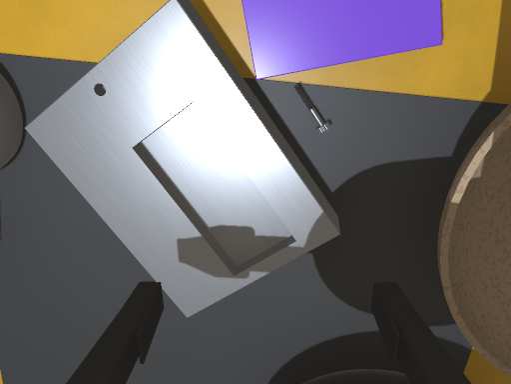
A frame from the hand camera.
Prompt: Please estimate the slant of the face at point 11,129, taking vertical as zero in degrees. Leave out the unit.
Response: 6

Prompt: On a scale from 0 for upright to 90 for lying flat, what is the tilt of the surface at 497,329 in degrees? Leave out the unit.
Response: 33

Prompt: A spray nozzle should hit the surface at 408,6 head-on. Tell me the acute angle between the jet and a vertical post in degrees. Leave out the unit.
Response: 0

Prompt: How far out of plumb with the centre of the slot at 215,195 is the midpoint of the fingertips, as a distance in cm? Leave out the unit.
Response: 4.4

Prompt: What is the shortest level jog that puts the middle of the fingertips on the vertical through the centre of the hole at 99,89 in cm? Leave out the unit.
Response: 11.7

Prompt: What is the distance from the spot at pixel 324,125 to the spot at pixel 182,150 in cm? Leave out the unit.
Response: 7.2

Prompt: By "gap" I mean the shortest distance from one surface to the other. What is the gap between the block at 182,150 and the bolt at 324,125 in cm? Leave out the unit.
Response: 1.6

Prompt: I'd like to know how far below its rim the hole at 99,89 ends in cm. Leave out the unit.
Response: 0.8

